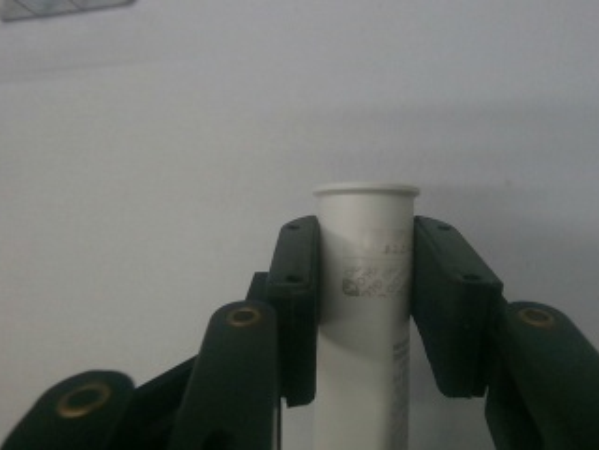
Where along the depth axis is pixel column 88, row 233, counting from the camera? 20.9 cm.
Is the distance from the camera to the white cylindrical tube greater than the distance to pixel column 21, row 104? no
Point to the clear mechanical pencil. I can't find the clear mechanical pencil in this picture.
